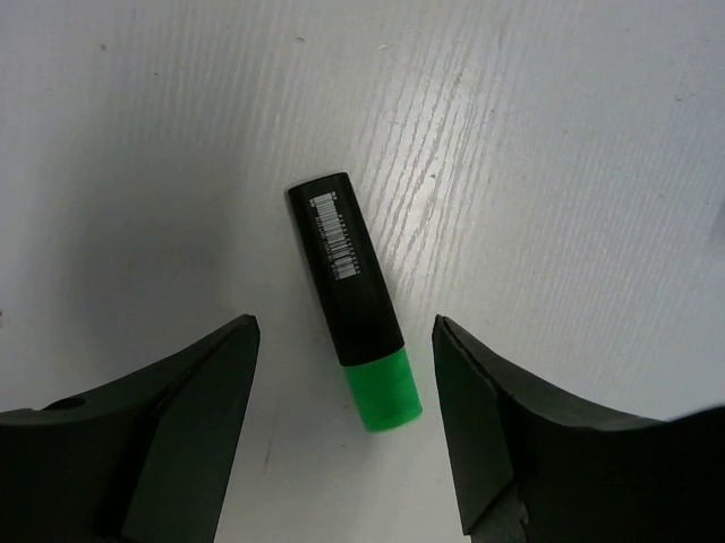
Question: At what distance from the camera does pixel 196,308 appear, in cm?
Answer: 17.9

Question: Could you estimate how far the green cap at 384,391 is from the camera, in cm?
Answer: 17.9

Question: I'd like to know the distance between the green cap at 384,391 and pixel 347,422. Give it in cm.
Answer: 3.0

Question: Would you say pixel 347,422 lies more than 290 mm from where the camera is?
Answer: No

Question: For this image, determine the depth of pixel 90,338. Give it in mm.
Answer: 176

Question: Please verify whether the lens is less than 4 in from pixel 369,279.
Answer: No

